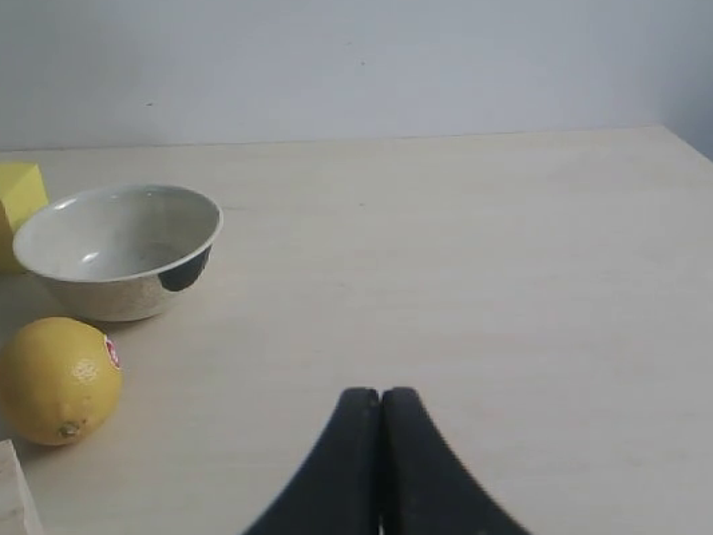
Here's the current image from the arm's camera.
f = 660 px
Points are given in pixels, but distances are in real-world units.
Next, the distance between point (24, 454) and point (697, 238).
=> Approximately 19.3 inches.
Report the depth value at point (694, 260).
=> The camera is 19.6 inches from point (694, 260).
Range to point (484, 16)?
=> Somewhere near 24.9 inches.
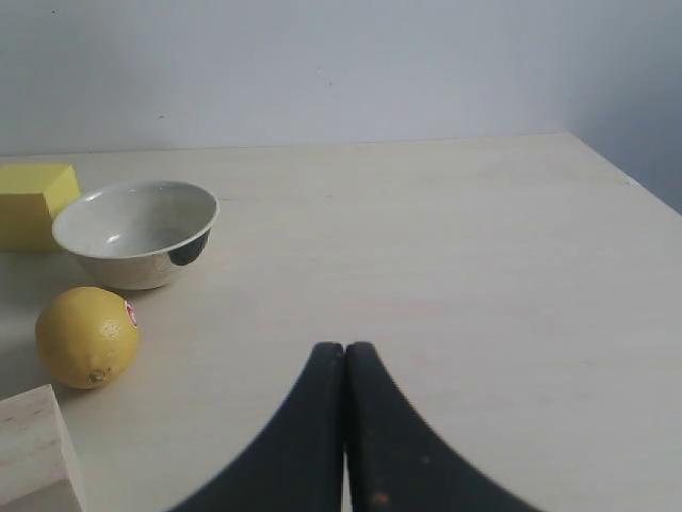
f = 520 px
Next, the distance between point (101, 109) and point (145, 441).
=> Approximately 18.0 inches.
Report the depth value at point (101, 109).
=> The camera is 25.0 inches from point (101, 109).
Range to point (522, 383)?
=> Somewhere near 13.9 inches.
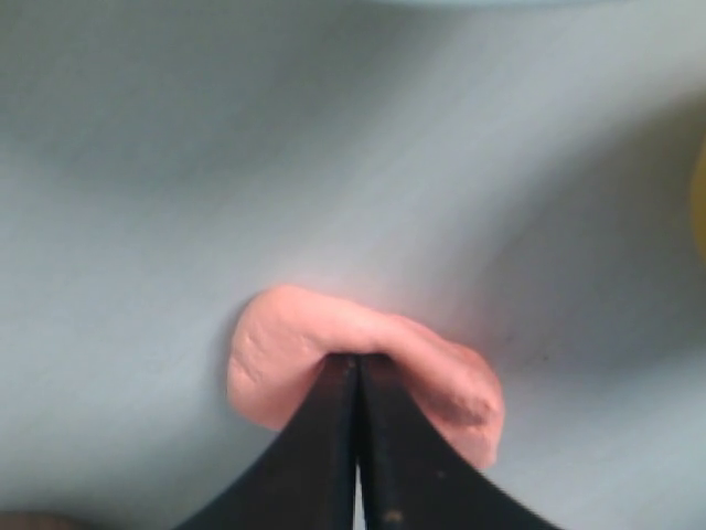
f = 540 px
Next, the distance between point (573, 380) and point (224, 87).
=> Approximately 3.5 inches.
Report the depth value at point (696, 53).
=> The camera is 3.4 inches from point (696, 53).
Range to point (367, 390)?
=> Somewhere near 3.9 inches.
